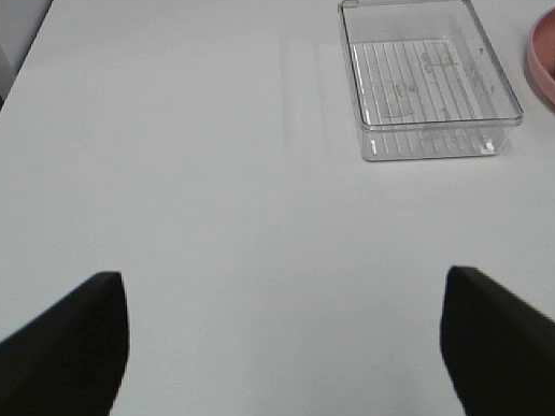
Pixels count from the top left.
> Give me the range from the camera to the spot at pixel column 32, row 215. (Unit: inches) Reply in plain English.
Looking through the camera, the spot at pixel column 32, row 215 is about 17.6 in away.
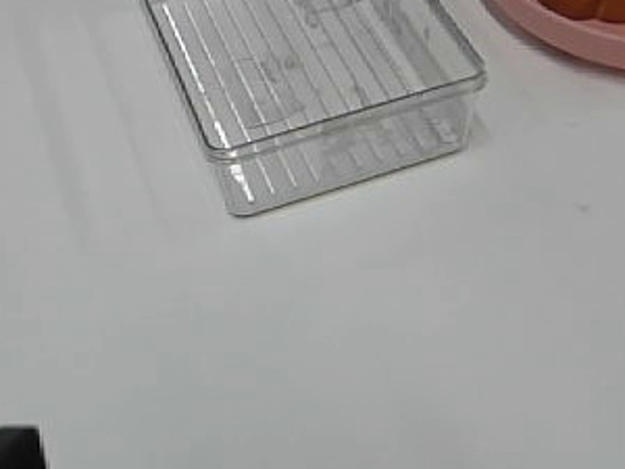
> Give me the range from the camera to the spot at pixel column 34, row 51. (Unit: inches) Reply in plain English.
Looking through the camera, the spot at pixel column 34, row 51 is about 22.1 in away.
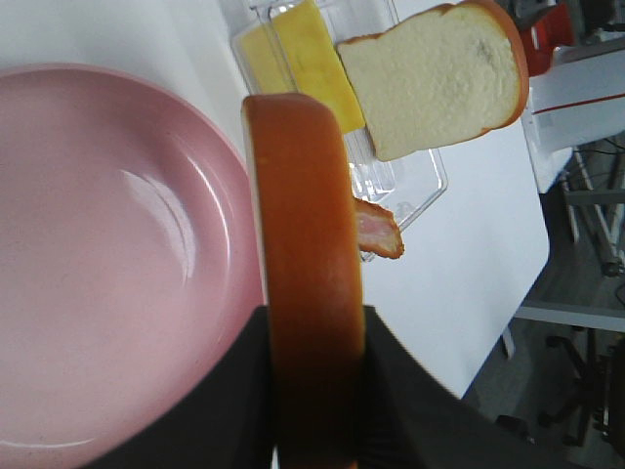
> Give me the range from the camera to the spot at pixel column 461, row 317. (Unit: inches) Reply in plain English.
Looking through the camera, the spot at pixel column 461, row 317 is about 21.2 in away.
